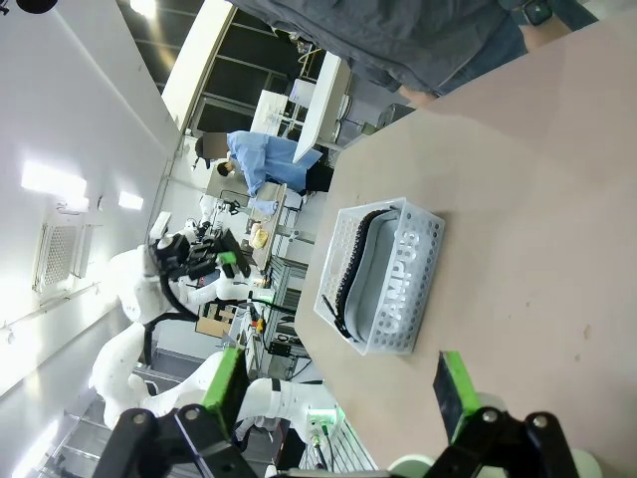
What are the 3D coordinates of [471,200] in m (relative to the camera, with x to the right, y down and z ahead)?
(0.193, -0.060, 0.426)

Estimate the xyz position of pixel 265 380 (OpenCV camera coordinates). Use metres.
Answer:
(-0.149, 0.369, 0.949)

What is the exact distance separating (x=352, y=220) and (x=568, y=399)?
0.542 meters

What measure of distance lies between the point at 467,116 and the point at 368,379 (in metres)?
0.441

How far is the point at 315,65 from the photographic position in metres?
5.238

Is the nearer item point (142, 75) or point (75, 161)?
point (75, 161)

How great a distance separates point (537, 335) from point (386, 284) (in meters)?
0.214

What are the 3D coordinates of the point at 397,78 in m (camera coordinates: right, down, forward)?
(0.140, -0.301, 0.580)

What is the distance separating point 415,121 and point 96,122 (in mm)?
3018

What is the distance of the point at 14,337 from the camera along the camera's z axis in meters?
1.992

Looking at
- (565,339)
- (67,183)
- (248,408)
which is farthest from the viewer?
(67,183)

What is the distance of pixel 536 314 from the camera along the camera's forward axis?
0.284 metres

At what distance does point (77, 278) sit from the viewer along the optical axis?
3011mm

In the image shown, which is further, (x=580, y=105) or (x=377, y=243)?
(x=377, y=243)

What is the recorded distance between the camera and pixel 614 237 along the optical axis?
0.217 meters

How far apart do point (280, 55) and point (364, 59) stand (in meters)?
5.744

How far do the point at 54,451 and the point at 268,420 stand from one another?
7.966ft

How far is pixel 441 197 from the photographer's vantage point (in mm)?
499

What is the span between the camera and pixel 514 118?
0.367 m

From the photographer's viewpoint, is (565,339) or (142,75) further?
(142,75)

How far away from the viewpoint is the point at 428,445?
37.0cm

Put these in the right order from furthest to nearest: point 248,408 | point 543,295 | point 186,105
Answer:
point 186,105, point 248,408, point 543,295

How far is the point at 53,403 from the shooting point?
2.769 meters
